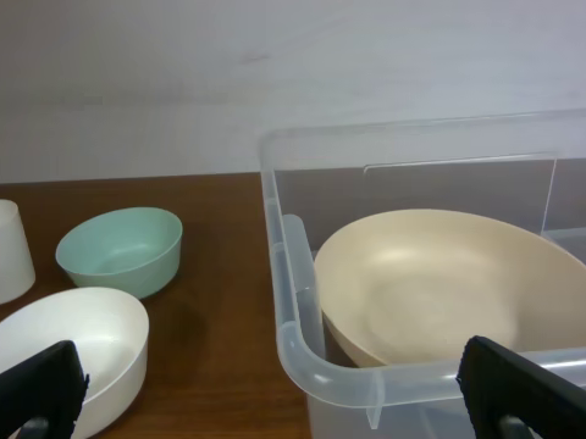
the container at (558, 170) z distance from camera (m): 0.387
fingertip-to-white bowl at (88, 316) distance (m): 0.269
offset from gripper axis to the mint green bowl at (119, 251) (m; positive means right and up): -0.172, -0.148
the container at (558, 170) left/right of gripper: right
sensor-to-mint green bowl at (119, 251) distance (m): 0.431
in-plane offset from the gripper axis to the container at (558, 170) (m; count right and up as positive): 0.278, -0.053
